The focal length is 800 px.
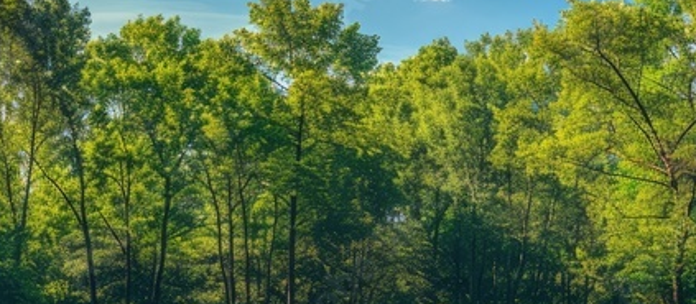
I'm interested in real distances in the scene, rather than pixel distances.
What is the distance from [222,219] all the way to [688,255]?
24.7m

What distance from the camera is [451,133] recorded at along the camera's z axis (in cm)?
3850

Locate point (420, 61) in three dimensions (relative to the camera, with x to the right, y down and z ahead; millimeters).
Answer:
(4289, -5308, 47075)

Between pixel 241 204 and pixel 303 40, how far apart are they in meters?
10.1

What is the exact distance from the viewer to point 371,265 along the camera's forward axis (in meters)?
35.4

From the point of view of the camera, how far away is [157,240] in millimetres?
38562

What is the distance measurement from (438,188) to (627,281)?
10.4 m

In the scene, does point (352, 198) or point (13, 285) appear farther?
point (352, 198)

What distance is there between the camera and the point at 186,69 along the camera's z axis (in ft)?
106

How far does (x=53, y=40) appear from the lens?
110 feet

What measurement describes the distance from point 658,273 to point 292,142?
13.9 m

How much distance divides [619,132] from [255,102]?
13260mm

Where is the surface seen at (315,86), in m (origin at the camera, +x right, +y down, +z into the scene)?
(-1.03, -2.28, 28.15)

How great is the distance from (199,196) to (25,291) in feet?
41.1

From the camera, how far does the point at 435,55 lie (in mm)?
47500

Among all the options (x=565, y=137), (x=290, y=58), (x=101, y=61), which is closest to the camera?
(x=565, y=137)

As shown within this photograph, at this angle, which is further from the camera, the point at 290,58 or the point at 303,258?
the point at 303,258

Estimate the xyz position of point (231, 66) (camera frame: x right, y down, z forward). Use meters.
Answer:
(-4.07, -3.16, 30.39)

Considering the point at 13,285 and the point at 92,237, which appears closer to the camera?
the point at 13,285

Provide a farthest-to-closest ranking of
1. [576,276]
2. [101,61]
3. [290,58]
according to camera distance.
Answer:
[576,276]
[101,61]
[290,58]

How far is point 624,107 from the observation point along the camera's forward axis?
911 inches

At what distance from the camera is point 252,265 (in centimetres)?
4187

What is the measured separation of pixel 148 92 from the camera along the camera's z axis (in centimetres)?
3276
